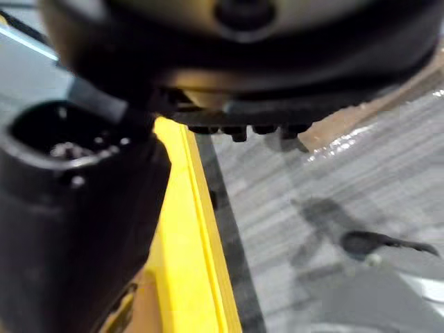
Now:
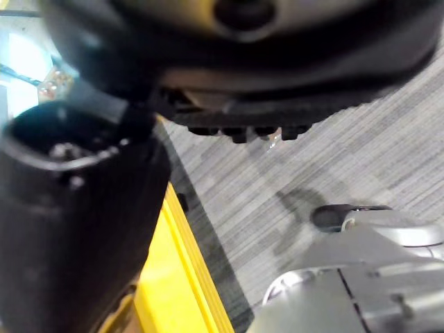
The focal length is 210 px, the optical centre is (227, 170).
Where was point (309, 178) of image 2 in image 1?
[346, 199]
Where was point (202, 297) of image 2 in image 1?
[218, 295]
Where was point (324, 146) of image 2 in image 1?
[369, 167]
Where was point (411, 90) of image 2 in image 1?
out of view
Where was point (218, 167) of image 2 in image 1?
[251, 171]
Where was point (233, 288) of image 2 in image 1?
[248, 293]
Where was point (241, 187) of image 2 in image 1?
[271, 195]
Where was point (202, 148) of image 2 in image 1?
[239, 150]
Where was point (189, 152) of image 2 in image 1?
[226, 152]
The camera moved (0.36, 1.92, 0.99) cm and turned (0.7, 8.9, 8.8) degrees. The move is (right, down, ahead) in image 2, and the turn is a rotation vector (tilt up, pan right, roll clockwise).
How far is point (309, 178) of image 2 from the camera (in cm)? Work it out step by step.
Match in image 1: (346, 199)
Lens distortion: small
Without the rotation = (346, 199) rotated by (-0.7, -8.9, -8.8) degrees = (309, 185)
Parallax in y = 185 - 178 = 7 px, too small to triangulate
Depth ~ 59.2 cm
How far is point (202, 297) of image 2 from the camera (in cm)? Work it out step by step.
Match in image 1: (218, 295)
Lens distortion: small
Without the rotation = (218, 295) rotated by (-0.7, -8.9, -8.8) degrees = (205, 302)
Parallax in y = 302 - 297 = 5 px, too small to triangulate
Depth ~ 46.0 cm
